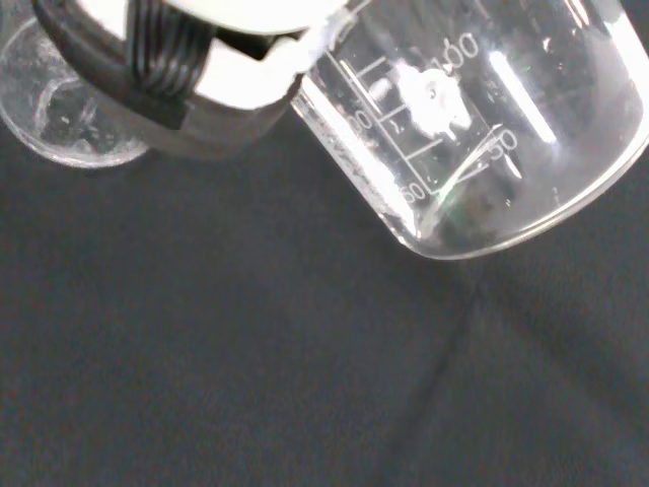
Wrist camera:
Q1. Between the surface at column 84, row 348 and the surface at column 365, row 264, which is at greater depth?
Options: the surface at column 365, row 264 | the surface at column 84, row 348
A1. the surface at column 365, row 264

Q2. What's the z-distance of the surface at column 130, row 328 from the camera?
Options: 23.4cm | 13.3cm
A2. 23.4cm

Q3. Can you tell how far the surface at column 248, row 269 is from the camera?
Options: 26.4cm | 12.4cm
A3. 26.4cm

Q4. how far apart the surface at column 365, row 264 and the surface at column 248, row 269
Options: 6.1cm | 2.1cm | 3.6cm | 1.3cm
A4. 6.1cm

